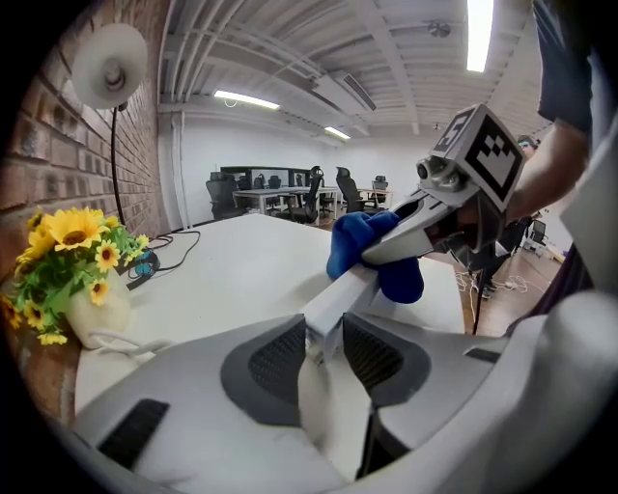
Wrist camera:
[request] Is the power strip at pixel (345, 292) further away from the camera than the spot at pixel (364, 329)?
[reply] yes
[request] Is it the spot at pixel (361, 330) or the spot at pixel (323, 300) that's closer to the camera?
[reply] the spot at pixel (361, 330)
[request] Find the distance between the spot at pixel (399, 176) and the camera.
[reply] 156.8 in
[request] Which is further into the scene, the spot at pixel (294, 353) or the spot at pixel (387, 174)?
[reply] the spot at pixel (387, 174)
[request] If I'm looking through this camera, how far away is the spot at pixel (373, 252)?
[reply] 5.6 in
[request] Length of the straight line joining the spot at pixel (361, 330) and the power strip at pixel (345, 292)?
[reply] 1.7 in
